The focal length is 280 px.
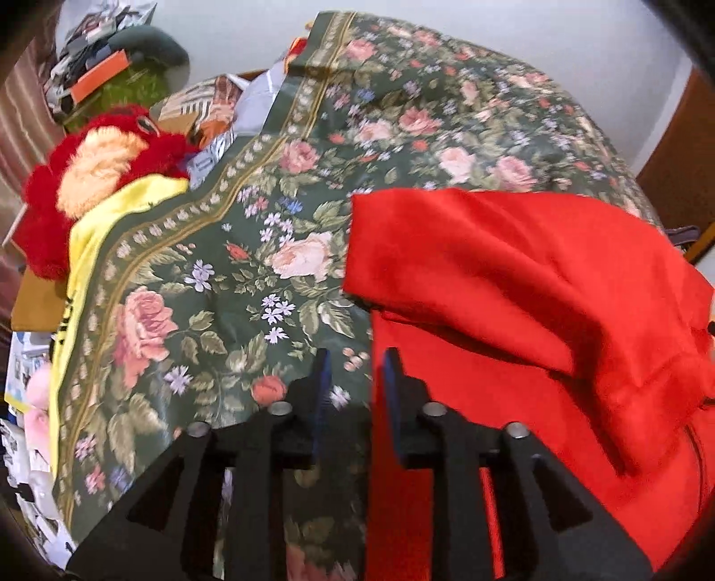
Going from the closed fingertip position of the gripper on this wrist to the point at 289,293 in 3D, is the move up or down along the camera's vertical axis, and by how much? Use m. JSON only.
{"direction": "up", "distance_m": 0.031}

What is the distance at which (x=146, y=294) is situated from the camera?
0.419 ft

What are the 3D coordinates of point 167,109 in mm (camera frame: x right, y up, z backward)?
(-560, 528, -531)

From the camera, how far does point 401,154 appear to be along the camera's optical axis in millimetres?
277

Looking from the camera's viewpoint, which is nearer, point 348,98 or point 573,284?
point 573,284

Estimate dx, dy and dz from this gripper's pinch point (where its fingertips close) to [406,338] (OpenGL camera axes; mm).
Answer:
(30, 5, -26)

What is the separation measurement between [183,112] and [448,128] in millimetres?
699

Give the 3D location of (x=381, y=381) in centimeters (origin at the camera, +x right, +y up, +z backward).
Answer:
(1.3, -5.0, -14.0)

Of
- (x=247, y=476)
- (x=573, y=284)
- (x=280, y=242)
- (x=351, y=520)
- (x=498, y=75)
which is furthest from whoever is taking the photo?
(x=498, y=75)

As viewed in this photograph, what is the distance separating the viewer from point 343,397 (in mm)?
135

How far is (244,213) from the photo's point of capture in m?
0.233

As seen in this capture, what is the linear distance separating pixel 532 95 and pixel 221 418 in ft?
2.016

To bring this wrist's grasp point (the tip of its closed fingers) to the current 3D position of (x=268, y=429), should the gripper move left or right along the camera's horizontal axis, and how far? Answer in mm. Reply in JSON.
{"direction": "left", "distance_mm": 25}

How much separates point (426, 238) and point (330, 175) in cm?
18.9

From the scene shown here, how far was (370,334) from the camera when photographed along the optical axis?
0.164 meters

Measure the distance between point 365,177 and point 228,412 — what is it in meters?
0.255

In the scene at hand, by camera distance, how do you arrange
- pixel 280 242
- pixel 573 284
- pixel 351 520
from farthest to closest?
pixel 280 242
pixel 573 284
pixel 351 520

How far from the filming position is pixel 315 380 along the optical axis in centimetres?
9.6

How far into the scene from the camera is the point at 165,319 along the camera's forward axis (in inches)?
4.96

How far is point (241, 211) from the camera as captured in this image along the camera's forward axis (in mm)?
234

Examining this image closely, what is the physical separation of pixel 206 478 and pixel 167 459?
0.040ft

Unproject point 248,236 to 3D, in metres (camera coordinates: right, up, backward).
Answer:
(-0.094, 0.045, -0.223)

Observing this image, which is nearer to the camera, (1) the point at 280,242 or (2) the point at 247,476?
(2) the point at 247,476

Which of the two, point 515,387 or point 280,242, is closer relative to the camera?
point 515,387

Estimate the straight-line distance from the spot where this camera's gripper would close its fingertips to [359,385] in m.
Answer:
0.021

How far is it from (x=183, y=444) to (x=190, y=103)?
85.0 cm

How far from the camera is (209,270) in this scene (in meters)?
0.168
